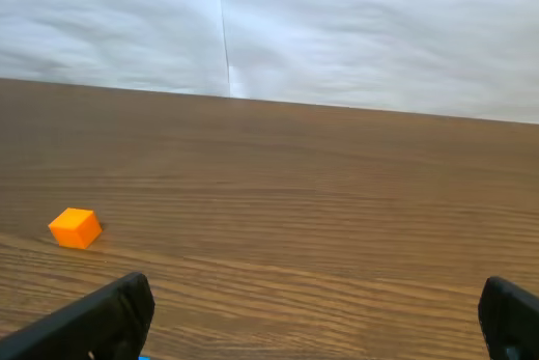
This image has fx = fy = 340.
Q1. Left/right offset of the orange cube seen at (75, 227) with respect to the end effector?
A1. left 221 millimeters

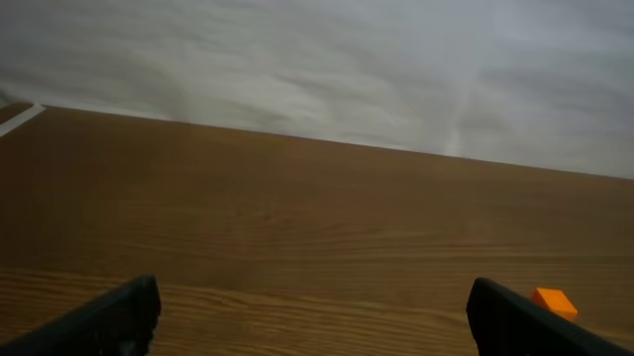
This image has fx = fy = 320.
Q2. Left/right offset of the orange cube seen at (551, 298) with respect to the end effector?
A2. right 222 millimeters

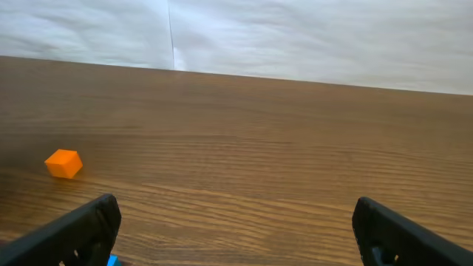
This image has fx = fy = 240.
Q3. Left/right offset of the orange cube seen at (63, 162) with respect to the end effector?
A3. left 223 millimeters

